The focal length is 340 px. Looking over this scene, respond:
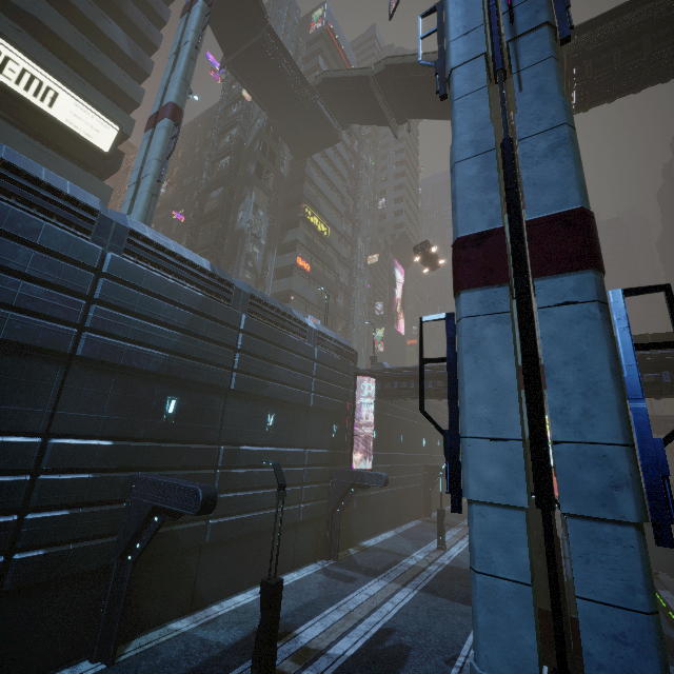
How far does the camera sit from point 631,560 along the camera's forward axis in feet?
13.1

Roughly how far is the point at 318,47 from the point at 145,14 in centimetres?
2627

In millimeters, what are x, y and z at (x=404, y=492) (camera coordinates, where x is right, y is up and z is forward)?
(6085, -13915, 30188)

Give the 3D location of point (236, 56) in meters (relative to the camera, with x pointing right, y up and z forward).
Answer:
(-8.75, 24.41, 29.31)

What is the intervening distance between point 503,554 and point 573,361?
2.87 m

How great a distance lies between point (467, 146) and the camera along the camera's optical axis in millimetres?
6879

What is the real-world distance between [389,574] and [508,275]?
1817 centimetres

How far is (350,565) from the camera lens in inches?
738

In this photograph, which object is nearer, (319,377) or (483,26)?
(483,26)

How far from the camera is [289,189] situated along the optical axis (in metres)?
39.9

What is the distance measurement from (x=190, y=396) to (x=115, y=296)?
15.0ft

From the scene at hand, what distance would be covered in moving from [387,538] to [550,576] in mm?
23075

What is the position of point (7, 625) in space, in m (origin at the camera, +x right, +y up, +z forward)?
(-8.26, -7.22, 8.45)

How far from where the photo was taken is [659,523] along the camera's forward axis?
4.15m

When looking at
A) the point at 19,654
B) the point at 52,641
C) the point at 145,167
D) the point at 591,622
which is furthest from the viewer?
the point at 145,167

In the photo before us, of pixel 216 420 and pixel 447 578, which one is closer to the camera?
pixel 216 420

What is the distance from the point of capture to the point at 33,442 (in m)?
9.05

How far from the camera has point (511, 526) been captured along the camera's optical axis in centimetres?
471

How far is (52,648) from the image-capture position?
29.9 feet

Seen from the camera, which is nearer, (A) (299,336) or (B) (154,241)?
(B) (154,241)

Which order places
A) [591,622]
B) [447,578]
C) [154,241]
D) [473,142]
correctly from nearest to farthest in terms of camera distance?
[591,622] → [473,142] → [154,241] → [447,578]

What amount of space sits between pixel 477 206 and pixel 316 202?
3730cm

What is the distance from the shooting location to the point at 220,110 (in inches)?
1535
